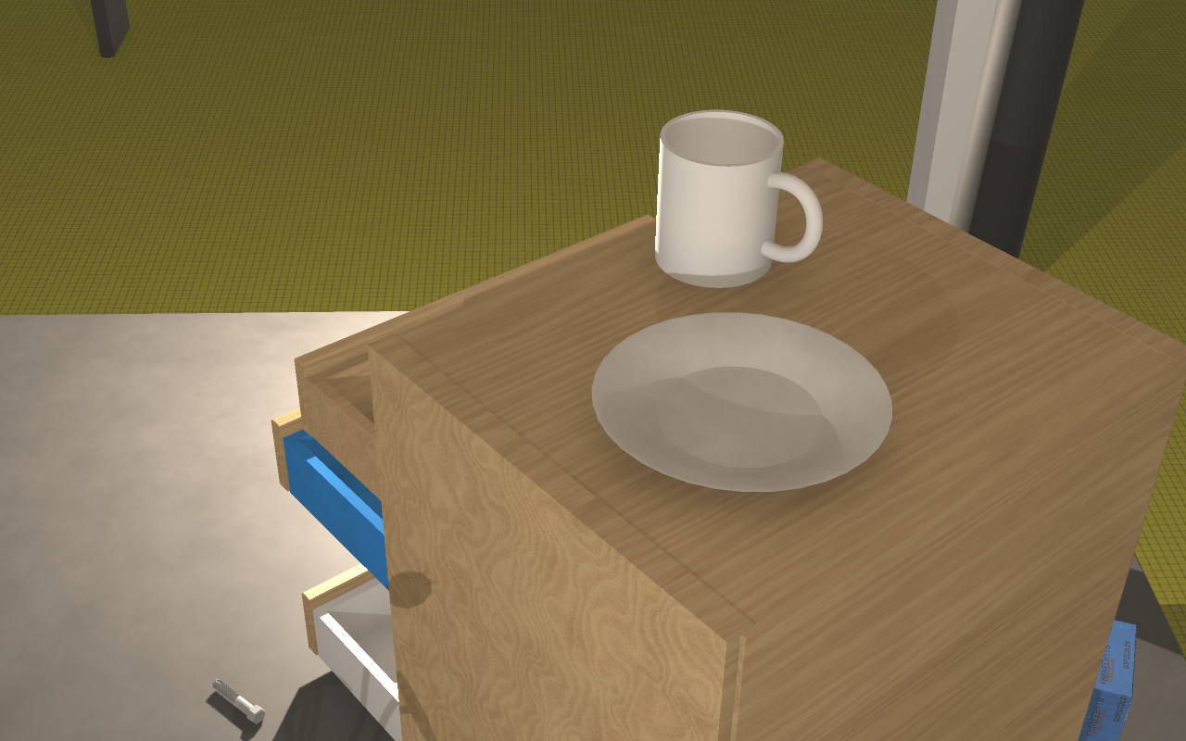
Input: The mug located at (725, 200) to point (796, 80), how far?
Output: Straight-line distance, the mug located at (725, 200) to point (796, 80): 119.5 inches.
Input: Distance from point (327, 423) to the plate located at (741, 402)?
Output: As the crow flies, the plate located at (741, 402) to point (327, 423) is 13.5 inches.
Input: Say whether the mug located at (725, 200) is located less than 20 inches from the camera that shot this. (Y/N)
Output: N
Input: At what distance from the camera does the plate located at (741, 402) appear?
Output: The plate located at (741, 402) is at a depth of 33.1 inches.
